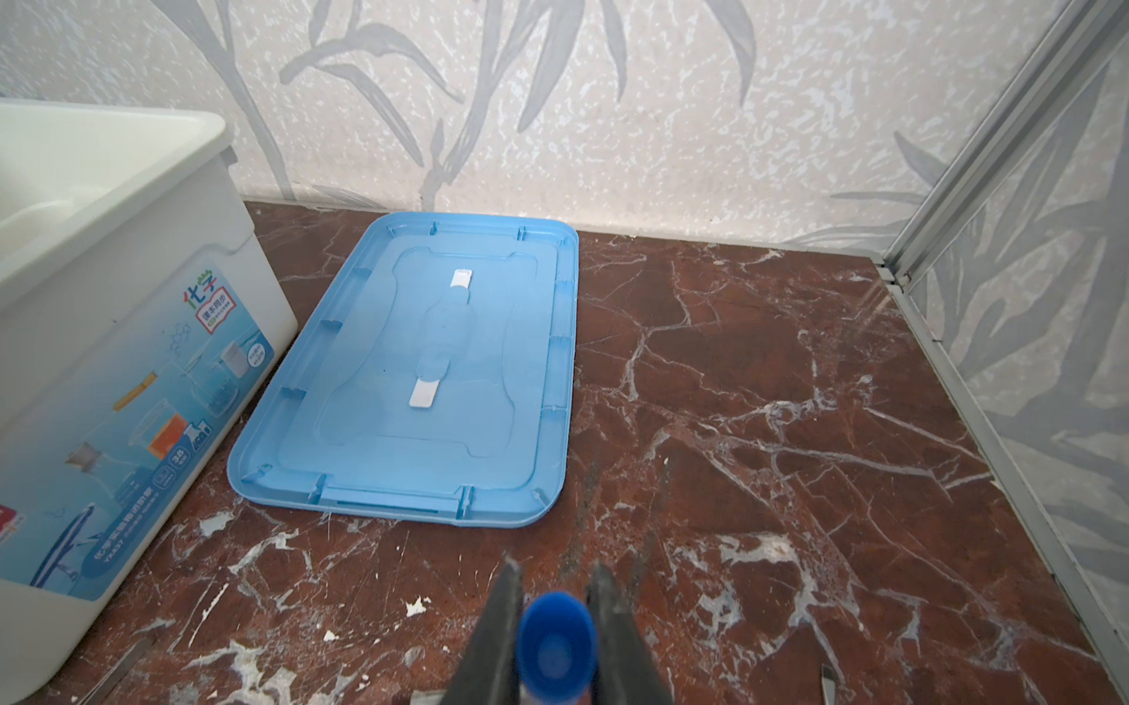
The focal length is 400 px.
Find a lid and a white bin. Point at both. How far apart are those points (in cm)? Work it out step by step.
Lid: pixel (409, 419), depth ≈ 32.2 cm
White bin: pixel (143, 302), depth ≈ 23.3 cm
Difference in the image plane ≈ 14.7 cm
Depth difference = 32.2 - 23.3 = 8.9 cm
Distance = √(difference in the image plane² + depth difference²) = √(14.7² + 8.9²) = 17.2 cm
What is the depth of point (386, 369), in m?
0.351
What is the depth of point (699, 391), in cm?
34.6
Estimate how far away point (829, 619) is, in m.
0.244
